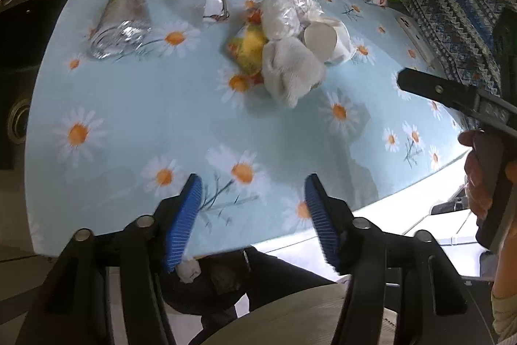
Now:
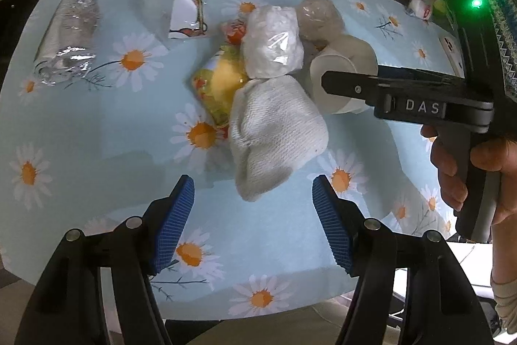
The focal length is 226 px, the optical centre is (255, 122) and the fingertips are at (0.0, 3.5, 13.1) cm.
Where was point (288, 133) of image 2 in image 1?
[304, 62]
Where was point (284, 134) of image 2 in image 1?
[302, 63]
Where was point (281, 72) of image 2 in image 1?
[289, 34]
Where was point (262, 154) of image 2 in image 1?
[292, 73]
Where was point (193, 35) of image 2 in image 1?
[219, 20]
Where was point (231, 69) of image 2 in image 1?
[255, 37]
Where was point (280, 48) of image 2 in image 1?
[288, 17]
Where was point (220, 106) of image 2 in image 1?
[250, 61]
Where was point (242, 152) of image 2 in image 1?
[277, 76]
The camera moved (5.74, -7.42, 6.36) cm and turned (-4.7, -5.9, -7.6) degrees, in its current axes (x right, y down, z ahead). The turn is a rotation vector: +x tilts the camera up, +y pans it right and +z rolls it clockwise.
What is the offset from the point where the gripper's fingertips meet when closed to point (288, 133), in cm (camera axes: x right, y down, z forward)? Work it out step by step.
Match in image 1: (304, 62)
Lens distortion: small
Without the rotation = (304, 62) rotated by (4.7, 5.9, 7.6) degrees = (340, 49)
Parallax in y = 49 - 133 = -84 px
Pixels from centre = 49 - 122 = -73 px
Depth = (focal length × move down - pixels from centre × move ahead) / parallax = (226 × (-7.42) - (-73) × 6.36) / (-84) = (-1676.92 - (-464.28)) / (-84) = -1212.64 / (-84) = 14.4 cm
Right of the camera = (x - centre x) × depth / focal length = (288 - 255) × 14.4 / 226 = 2.1 cm
Down from the camera = (y - centre y) × depth / focal length = (133 - 122) × 14.4 / 226 = 0.7 cm
Offset = (right, down, depth) - fingertips = (2.1, 0.7, 14.4) - (0.0, 3.5, 13.1) = (2.1, -2.8, 1.3) cm
Between the fingers? no
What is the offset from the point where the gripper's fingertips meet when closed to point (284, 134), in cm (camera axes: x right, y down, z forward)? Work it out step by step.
Match in image 1: (302, 63)
Lens distortion: small
Without the rotation = (302, 63) rotated by (4.7, 5.9, 7.6) degrees = (338, 49)
Parallax in y = 49 - 134 = -85 px
Pixels from centre = 49 - 122 = -73 px
Depth = (focal length × move down - pixels from centre × move ahead) / parallax = (226 × (-7.42) - (-73) × 6.36) / (-85) = (-1676.92 - (-464.28)) / (-85) = -1212.64 / (-85) = 14.3 cm
Right of the camera = (x - centre x) × depth / focal length = (284 - 255) × 14.3 / 226 = 1.8 cm
Down from the camera = (y - centre y) × depth / focal length = (134 - 122) × 14.3 / 226 = 0.8 cm
Offset = (right, down, depth) - fingertips = (1.8, 0.8, 14.3) - (0.0, 3.5, 13.1) = (1.8, -2.7, 1.2) cm
Between the fingers? no
